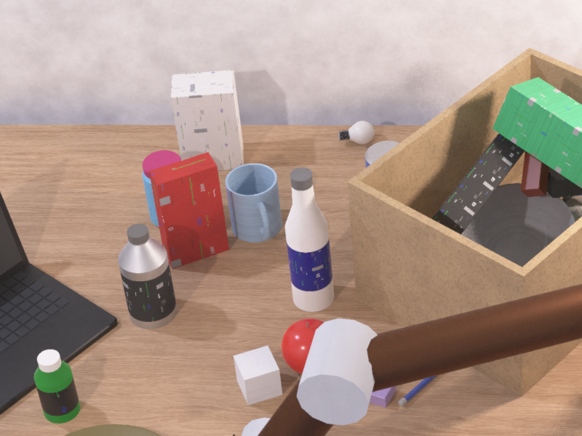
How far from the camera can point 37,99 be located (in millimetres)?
2700

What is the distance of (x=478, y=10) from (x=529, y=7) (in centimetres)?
8.0

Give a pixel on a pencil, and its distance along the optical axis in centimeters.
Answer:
[415,391], 212.9 centimeters

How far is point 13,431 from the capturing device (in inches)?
84.47

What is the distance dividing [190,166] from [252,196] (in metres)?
0.113

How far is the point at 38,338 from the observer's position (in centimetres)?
226.3

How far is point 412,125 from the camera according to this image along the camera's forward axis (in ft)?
8.681

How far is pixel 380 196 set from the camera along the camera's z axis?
2.115m

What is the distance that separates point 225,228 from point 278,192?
9.8 centimetres

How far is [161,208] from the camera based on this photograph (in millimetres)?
2292

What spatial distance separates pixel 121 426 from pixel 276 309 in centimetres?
30.8

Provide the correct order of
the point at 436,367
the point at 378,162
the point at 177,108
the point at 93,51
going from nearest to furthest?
the point at 436,367 < the point at 378,162 < the point at 177,108 < the point at 93,51

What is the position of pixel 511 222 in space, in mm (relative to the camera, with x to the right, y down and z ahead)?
(322, 7, 2302)

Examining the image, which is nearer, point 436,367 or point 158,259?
point 436,367

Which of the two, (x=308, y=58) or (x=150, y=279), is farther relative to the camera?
(x=308, y=58)

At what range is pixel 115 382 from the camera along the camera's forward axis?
219.9 cm

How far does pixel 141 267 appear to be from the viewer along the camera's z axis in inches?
86.70

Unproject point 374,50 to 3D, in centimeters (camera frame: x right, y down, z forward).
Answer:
(13.5, -27.1, 255.6)
